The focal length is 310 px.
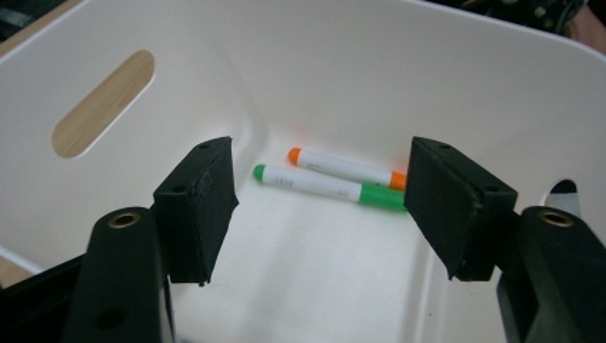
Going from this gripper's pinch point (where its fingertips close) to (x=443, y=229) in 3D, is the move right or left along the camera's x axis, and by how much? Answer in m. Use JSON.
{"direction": "right", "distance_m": 0.036}

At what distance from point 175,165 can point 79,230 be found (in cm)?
8.2

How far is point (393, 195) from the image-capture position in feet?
0.811

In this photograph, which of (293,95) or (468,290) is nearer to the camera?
(468,290)

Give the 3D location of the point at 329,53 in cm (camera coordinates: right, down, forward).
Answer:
(1.7, -7.8, 20.3)

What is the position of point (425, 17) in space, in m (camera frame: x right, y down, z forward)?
(0.066, -0.083, 0.166)

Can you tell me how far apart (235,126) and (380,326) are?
0.199m

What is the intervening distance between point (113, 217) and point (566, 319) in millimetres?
92

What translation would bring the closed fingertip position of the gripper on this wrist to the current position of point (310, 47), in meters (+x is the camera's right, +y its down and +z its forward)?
(0.000, -0.077, 0.097)

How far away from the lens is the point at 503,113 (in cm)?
18.5

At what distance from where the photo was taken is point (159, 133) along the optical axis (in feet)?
0.732

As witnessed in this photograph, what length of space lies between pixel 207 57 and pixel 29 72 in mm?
114

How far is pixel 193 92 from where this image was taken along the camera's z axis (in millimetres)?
238

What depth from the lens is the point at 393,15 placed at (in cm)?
17.0

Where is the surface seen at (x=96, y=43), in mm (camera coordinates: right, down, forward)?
(-108, -67, 160)

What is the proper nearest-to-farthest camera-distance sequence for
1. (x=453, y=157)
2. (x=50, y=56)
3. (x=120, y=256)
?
(x=120, y=256), (x=453, y=157), (x=50, y=56)

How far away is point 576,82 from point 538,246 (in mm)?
137

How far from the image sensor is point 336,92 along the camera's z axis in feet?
0.739

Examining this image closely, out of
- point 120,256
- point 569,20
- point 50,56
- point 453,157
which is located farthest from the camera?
point 569,20

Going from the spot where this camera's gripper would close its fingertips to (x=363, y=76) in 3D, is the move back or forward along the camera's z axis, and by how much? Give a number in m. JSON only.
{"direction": "forward", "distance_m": 0.100}

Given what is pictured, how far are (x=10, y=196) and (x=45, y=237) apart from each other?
28mm

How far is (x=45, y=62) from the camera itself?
0.140 metres

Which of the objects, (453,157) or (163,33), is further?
(163,33)

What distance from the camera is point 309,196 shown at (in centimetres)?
25.8

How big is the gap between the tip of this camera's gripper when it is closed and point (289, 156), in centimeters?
16.1

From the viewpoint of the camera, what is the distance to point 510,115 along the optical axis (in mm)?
183
